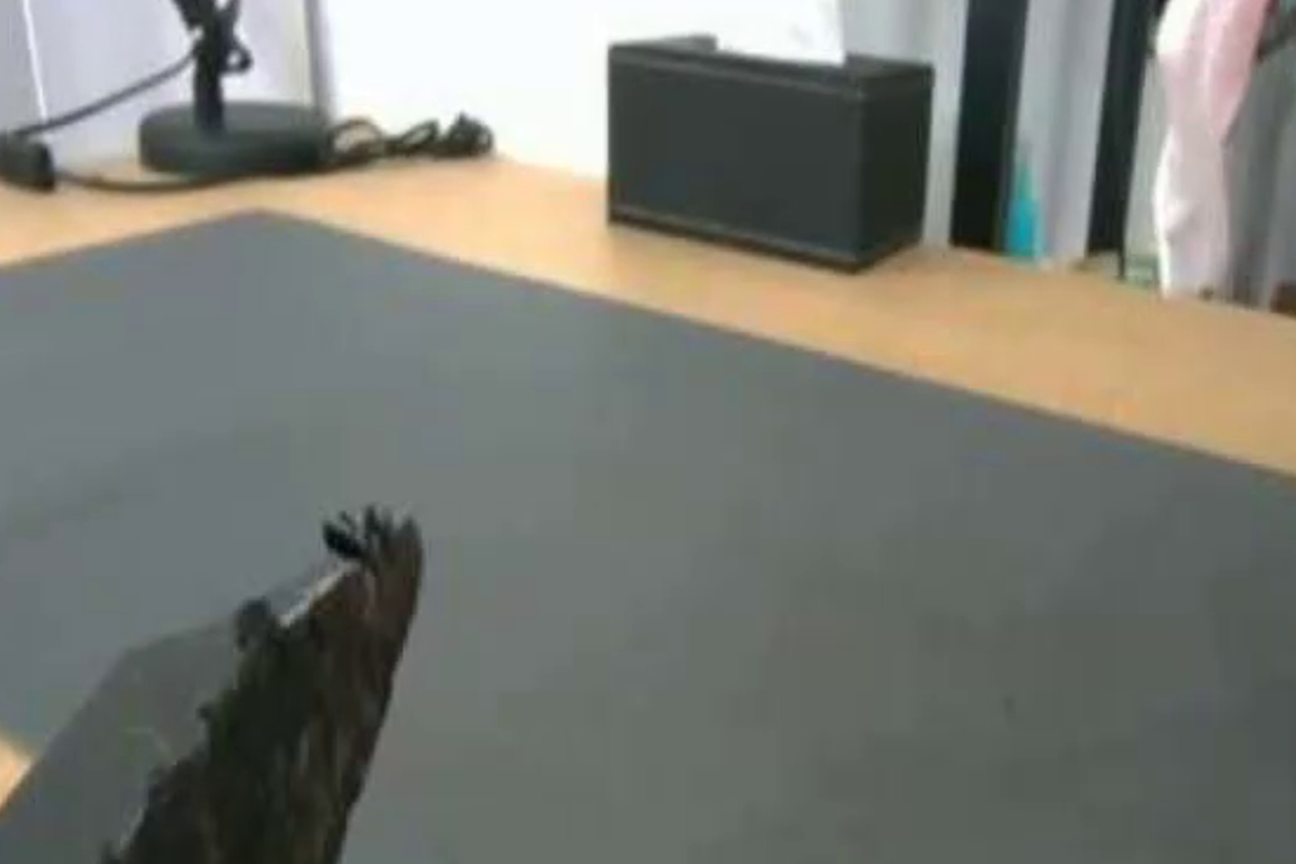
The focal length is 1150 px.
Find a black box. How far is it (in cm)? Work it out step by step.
Location: (741, 149)
Edge pixels: (609, 134), (925, 171)
Apparent size = √((925 − 609)² + (171 − 134)²) = 318 px
Real size ≈ 22.3 cm
Depth = focal length × real size ÷ apparent size = 1150 × 22.3 ÷ 318 = 80.6 cm
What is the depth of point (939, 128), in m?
1.05
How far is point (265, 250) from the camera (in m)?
0.71
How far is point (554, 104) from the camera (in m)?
0.98
